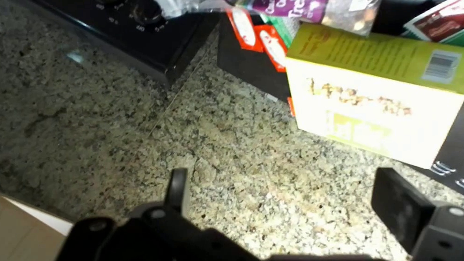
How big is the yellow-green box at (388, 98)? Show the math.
True size ≈ 15.4 cm
Endpoints: (289, 83), (458, 109)
Size in pixels = √((458 - 289)² + (109 - 83)²) = 171 px
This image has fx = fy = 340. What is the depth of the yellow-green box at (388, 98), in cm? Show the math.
Distance from the camera = focal length · true size / size in pixels = 340 · 15.4 / 171 = 30.6 cm
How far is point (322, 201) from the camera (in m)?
0.54
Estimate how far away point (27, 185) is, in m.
0.51
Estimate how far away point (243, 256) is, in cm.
8.8
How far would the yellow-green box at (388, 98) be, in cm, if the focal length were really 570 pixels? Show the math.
Distance from the camera = focal length · true size / size in pixels = 570 · 15.4 / 171 = 51.3 cm
